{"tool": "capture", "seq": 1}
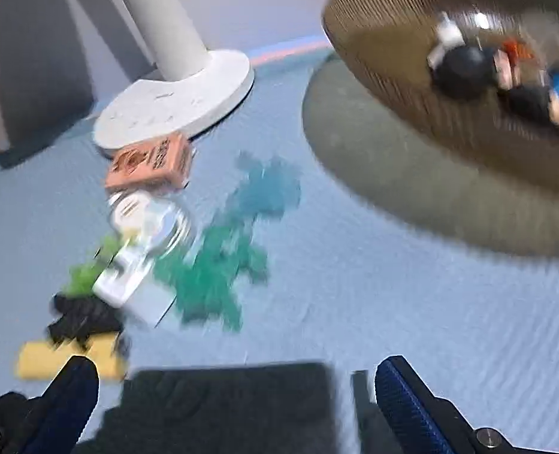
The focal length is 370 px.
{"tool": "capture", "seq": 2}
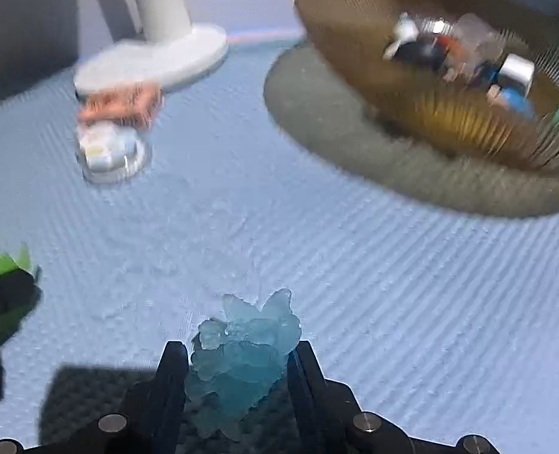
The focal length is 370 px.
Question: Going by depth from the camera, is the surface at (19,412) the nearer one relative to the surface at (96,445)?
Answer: Nope.

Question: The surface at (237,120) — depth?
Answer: Roughly 25.6 cm.

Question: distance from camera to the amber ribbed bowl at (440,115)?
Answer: Roughly 16.6 cm.

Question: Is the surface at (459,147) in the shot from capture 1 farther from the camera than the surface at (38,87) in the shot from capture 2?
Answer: Nope.

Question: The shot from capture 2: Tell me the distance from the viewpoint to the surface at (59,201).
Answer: Roughly 21.8 cm.

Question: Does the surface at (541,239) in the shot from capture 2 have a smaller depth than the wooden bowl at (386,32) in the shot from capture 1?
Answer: Yep.

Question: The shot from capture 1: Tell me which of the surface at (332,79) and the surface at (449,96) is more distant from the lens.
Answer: The surface at (332,79).

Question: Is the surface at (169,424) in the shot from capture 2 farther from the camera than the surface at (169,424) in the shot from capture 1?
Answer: Nope.

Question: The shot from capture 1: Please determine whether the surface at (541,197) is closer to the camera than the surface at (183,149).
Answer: Yep.

